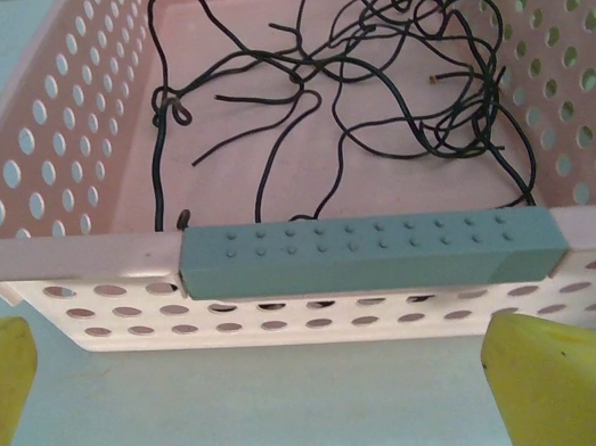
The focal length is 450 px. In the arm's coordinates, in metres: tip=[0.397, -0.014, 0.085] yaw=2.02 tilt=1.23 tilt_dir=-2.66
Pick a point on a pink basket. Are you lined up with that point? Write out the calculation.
Pink basket: at (56, 127)
Spot straight below the gripper: (275, 432)
Gap right in the image ≈ -0.075 m
Gap up in the image ≈ 0.087 m
Image right, in the arm's axes = (cos(yaw), sin(yaw)) = (cos(2.02), sin(2.02)) = (-0.434, 0.901)
Image up, in the arm's axes = (-sin(yaw), cos(yaw)) = (-0.901, -0.434)
Move = gap right × image right + gap up × image up = -0.075 × (-0.434, 0.901) + 0.087 × (-0.901, -0.434) = (-0.046, -0.105) m
New position = tip + move = (0.397, -0.014) + (-0.046, -0.105) = (0.351, -0.119) m
Length of the move = √((-0.046)² + (-0.105)²) = 0.115 m
Lined up (within 0.02 m)? 0.115 ≥ 0.02, so no
